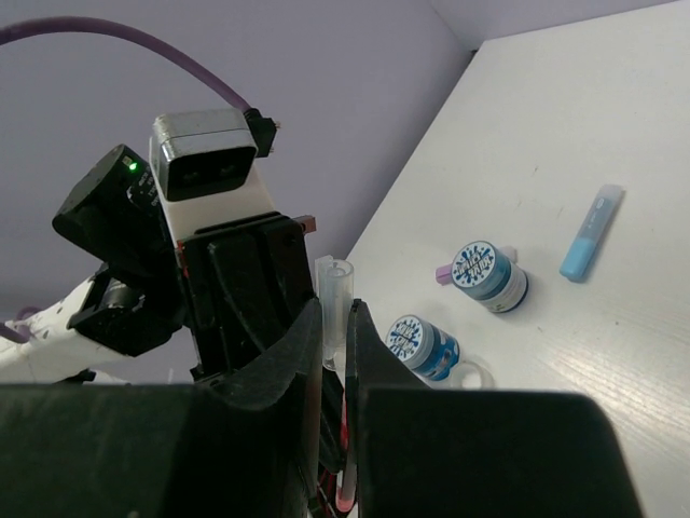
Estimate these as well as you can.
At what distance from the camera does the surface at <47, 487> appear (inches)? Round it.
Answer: 1 in
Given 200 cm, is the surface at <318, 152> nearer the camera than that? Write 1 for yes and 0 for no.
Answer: 1
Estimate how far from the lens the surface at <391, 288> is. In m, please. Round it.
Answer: 0.69 m
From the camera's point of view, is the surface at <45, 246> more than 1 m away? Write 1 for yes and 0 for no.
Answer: 0
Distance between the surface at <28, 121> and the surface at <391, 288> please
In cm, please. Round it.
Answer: 58 cm
